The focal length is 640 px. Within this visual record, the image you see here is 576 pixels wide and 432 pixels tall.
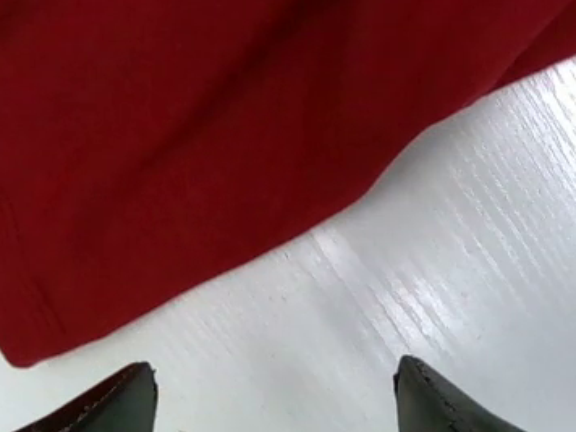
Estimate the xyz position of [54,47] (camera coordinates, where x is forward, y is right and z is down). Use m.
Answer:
(0.191, -0.067, -0.048)

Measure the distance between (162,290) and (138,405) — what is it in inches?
3.46

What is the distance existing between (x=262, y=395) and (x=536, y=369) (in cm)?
9.3

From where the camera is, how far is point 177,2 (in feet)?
0.584

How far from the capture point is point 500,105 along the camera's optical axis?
176mm

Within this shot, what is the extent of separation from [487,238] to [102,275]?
0.408 feet

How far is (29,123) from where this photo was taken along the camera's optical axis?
0.658 ft

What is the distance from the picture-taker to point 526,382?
7.87 inches

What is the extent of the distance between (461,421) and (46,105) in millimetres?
156

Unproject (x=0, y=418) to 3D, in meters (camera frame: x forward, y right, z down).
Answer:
(0.253, -0.117, 0.082)

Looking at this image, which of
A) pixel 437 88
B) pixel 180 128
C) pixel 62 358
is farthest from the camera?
pixel 62 358

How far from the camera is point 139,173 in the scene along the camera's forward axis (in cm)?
20.0

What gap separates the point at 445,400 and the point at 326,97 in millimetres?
96

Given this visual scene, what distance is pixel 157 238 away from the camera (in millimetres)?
207

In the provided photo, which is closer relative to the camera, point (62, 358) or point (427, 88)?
point (427, 88)

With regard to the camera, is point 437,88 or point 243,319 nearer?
point 437,88

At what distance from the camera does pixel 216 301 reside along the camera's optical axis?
0.705ft

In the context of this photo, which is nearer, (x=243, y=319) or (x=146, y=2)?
(x=146, y=2)

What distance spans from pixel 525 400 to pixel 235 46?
0.465 ft

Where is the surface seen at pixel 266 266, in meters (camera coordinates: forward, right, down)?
(0.207, -0.007, 0.017)

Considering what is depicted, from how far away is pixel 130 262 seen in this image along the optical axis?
0.212 meters

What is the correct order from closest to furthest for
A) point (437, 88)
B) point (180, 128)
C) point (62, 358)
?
point (437, 88) → point (180, 128) → point (62, 358)

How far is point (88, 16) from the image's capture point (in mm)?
186
